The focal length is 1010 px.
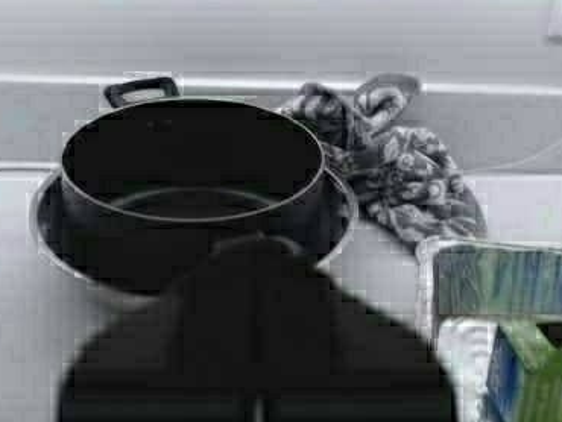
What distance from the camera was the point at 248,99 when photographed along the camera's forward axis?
102.5 centimetres

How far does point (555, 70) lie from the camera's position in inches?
40.31

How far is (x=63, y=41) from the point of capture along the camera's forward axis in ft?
3.30

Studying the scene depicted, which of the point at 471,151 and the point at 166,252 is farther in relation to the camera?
the point at 471,151

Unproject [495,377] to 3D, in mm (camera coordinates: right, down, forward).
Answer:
(157, 122, 732)

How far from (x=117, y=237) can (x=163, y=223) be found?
1.73 inches

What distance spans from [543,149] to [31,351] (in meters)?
0.57

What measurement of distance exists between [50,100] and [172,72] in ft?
0.42

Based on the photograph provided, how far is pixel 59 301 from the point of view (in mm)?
848

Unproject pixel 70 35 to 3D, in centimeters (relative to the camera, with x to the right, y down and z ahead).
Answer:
(-20.9, -17.5, 100.2)

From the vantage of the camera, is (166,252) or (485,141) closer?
(166,252)

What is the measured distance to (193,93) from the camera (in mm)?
1019

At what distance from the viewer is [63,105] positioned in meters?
1.02

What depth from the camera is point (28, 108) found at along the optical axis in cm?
102.6

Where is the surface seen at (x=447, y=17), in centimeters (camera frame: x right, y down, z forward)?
(16.4, -19.1, 99.5)

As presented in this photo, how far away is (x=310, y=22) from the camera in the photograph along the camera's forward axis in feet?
3.27

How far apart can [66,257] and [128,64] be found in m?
0.28

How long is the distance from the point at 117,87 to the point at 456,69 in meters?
0.34

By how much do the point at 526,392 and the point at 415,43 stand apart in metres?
0.43

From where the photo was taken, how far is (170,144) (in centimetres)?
93.0
